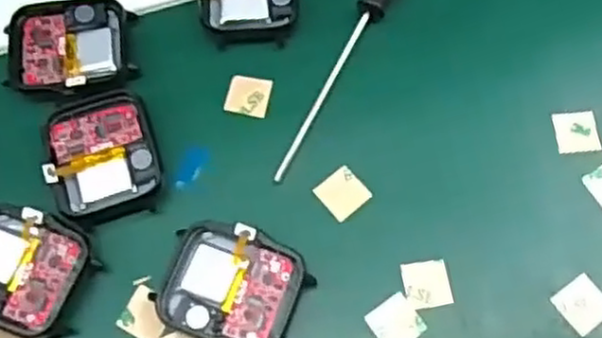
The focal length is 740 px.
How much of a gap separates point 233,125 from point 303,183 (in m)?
0.034

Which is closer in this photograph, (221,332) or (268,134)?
(221,332)

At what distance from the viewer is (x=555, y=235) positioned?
0.256 m

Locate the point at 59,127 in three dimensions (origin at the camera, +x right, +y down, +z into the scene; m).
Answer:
(-0.086, -0.015, 0.265)

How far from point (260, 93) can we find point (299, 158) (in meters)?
0.030

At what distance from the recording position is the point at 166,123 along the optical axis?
0.273 meters

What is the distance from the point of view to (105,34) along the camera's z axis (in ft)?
0.922

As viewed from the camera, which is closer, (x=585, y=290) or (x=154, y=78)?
(x=585, y=290)

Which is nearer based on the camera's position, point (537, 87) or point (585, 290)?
point (585, 290)

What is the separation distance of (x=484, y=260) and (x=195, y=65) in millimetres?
127

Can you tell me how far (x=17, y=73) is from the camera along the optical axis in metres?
0.276

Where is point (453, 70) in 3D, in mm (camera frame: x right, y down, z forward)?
(57, -37, 277)

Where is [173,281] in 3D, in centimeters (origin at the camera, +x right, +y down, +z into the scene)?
(-4.2, 3.7, 24.8)

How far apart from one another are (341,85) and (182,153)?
0.064 meters

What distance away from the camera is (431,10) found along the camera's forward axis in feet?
0.928

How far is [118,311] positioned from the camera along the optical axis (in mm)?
252

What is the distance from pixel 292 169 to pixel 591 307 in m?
0.111

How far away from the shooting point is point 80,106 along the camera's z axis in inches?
10.56

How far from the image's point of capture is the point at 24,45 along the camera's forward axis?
27.8cm

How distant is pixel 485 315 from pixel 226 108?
4.60 inches

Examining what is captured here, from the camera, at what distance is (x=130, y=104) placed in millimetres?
268
